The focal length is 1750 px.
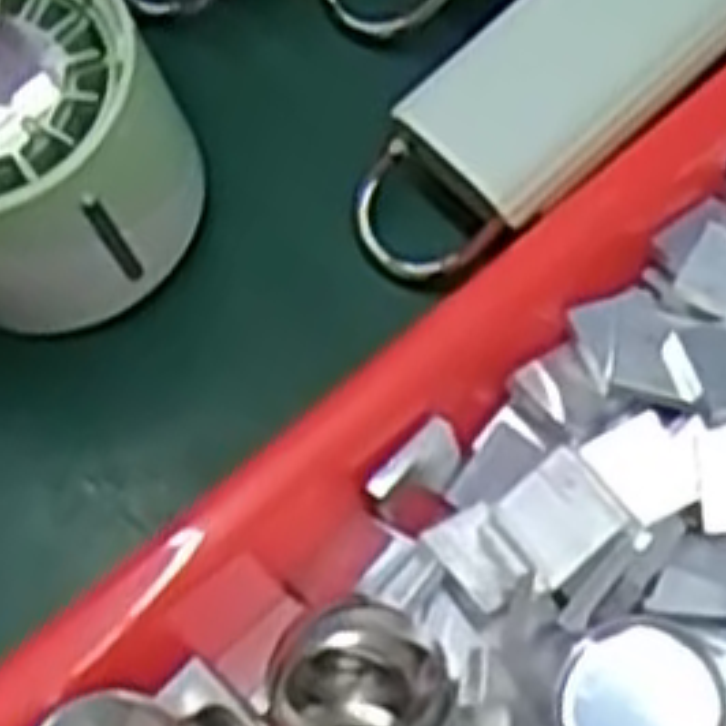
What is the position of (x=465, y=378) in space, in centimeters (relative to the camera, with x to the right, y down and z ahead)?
(2.1, 0.3, 35.8)

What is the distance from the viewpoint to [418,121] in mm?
371

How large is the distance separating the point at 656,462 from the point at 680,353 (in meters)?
0.023

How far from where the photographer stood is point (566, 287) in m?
0.365

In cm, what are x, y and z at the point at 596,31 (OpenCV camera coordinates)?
(5.1, -7.2, 37.7)

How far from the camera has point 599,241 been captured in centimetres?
36.9

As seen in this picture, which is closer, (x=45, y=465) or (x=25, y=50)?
(x=25, y=50)

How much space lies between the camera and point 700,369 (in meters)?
0.352

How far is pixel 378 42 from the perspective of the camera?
413 mm

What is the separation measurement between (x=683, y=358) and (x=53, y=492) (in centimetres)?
13.5

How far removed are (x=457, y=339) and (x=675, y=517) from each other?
0.057 meters

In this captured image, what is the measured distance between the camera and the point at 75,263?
0.356 metres

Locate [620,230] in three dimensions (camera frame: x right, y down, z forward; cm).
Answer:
(5.5, -2.8, 36.9)

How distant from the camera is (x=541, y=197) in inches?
14.51

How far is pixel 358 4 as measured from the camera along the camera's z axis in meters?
0.412

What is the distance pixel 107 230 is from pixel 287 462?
0.189ft

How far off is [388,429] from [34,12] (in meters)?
0.110

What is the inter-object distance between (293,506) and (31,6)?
113mm

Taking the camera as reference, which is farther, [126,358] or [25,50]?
[126,358]

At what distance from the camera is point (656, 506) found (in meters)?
0.344
